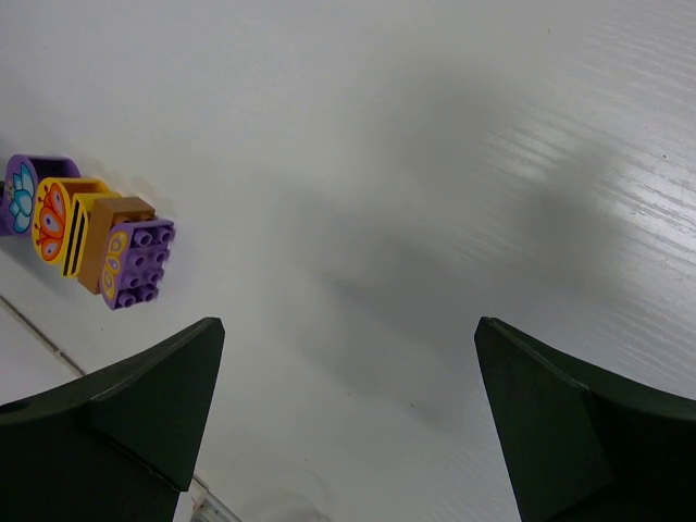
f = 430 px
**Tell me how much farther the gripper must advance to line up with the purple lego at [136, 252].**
0.099 m.

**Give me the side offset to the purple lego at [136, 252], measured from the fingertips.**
0.132 m left.

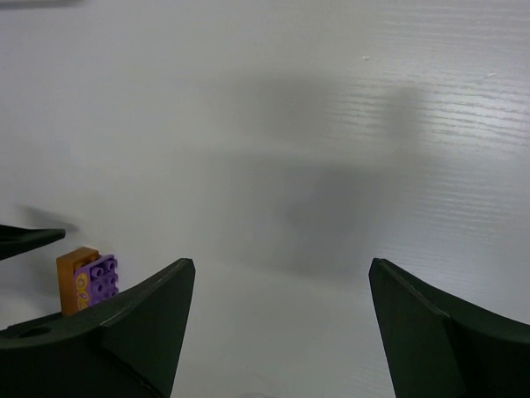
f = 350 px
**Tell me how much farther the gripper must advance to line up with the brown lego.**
0.096 m.

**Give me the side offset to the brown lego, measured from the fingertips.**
0.196 m left.

